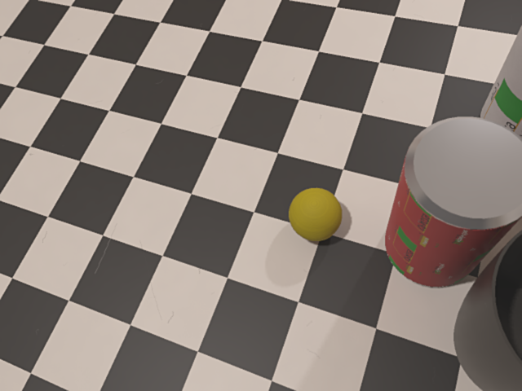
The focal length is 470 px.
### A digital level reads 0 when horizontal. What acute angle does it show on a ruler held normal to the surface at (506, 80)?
0°

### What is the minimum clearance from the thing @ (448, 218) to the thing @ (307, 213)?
3.3 centimeters

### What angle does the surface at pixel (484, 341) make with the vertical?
1°

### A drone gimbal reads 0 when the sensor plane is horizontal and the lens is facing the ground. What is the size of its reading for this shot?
27°

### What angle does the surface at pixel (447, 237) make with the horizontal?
90°

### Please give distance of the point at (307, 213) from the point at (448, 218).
11.6 centimeters

